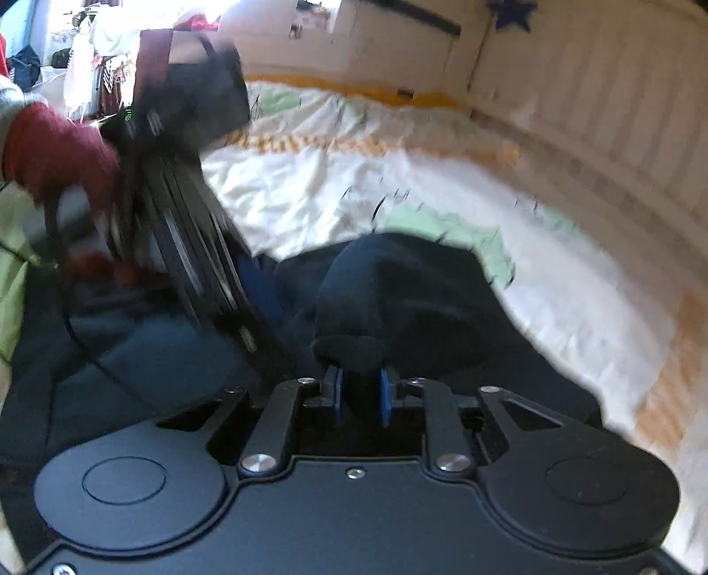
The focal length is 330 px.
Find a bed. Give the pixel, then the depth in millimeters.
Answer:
(442, 186), 655 millimeters

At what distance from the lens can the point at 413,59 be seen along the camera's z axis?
1.10 m

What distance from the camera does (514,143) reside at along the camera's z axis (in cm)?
112.6

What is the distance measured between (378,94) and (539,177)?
674 millimetres

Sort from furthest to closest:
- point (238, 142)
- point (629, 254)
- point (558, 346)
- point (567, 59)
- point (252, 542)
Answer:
point (567, 59)
point (629, 254)
point (238, 142)
point (558, 346)
point (252, 542)

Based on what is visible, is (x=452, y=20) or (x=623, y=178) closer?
(x=623, y=178)

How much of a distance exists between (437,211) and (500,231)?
135 mm

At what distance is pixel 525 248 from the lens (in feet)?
1.75

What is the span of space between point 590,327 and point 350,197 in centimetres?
39.8

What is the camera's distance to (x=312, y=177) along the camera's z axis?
499 mm

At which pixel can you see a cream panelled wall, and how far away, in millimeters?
(597,89), 795 millimeters

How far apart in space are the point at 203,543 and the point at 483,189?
75.5 centimetres

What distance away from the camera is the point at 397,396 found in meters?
0.10

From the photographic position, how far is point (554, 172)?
40.22 inches

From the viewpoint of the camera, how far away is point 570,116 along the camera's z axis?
0.93m

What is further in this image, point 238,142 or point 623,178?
point 623,178

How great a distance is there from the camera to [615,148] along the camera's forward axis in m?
0.81

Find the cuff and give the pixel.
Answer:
(349, 345)

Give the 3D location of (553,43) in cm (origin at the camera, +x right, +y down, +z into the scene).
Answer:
(78.7, -100.2, 86.9)

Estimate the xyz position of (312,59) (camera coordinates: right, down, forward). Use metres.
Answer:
(-0.166, -0.810, 0.944)
